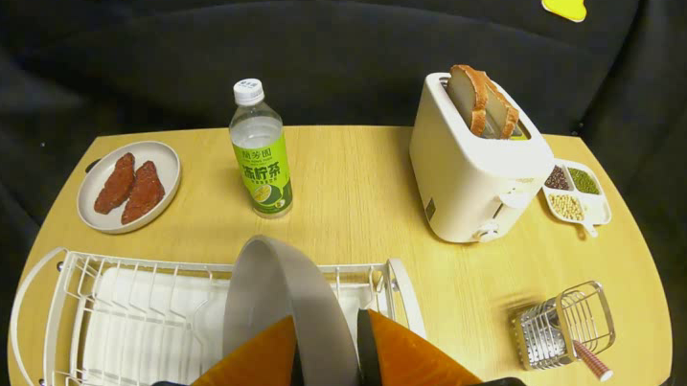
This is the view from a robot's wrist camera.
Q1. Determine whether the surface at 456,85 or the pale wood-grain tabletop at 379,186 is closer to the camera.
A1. That's the surface at 456,85.

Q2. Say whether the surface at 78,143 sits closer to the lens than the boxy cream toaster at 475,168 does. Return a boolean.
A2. False

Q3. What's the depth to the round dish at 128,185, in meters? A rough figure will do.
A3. Estimated at 0.41 meters.

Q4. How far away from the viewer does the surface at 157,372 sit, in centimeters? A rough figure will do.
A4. Looks like 25 centimeters.

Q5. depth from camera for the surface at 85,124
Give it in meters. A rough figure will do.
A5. Roughly 0.51 meters from the viewpoint.

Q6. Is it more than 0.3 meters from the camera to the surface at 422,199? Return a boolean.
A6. True

